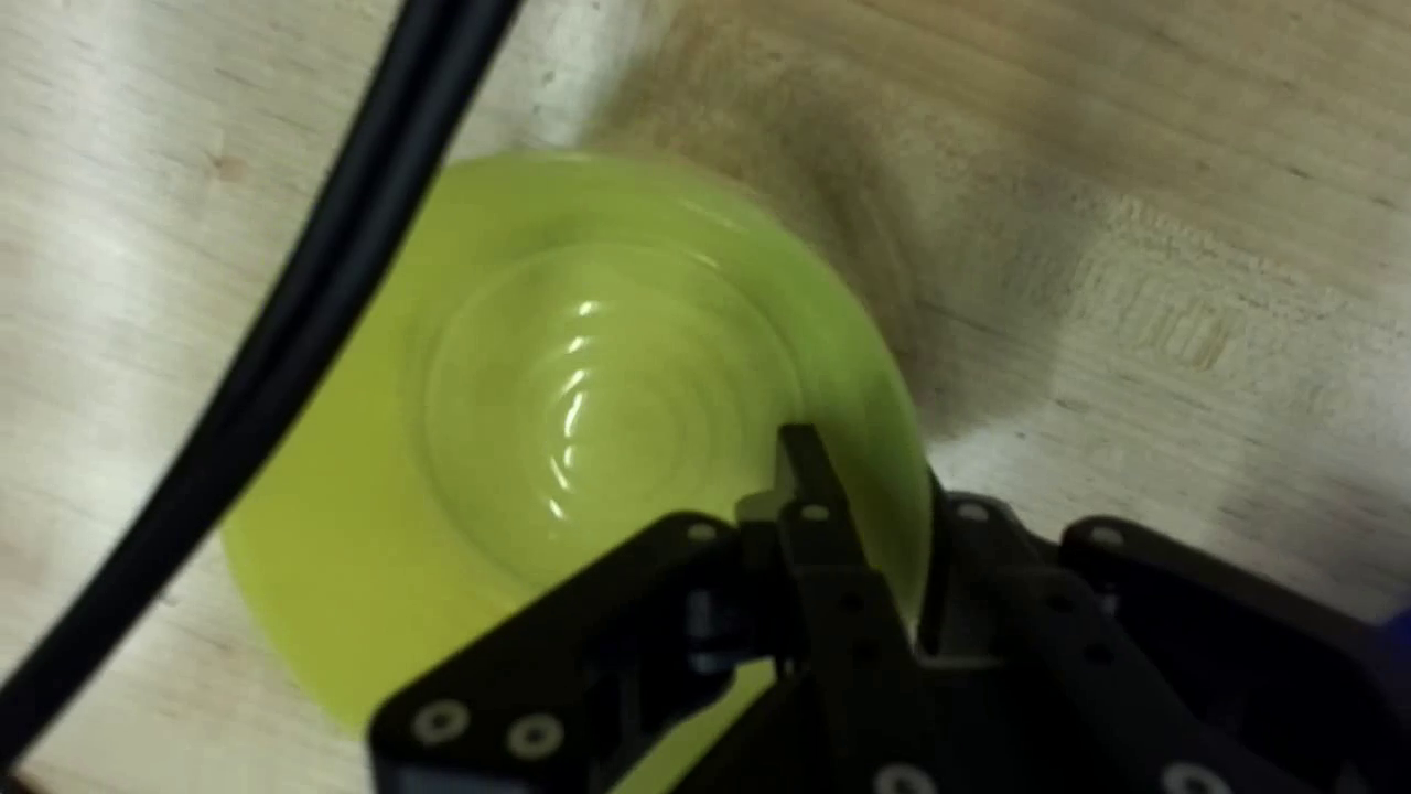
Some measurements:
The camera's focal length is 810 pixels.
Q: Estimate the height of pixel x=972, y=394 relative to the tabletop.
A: It's 0.0 centimeters up.
